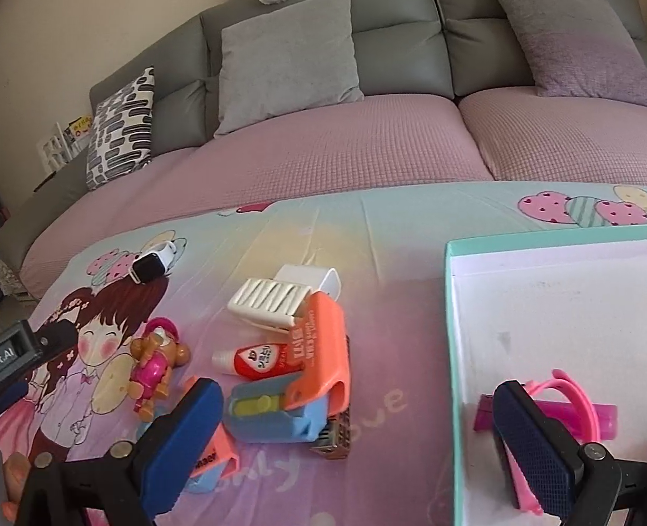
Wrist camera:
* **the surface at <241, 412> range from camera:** 6.6 inches.
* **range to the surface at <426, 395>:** 6.4 inches.
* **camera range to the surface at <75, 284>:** 15.6 inches.
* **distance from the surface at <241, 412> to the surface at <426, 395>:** 4.2 inches.
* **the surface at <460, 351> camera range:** 6.7 inches.
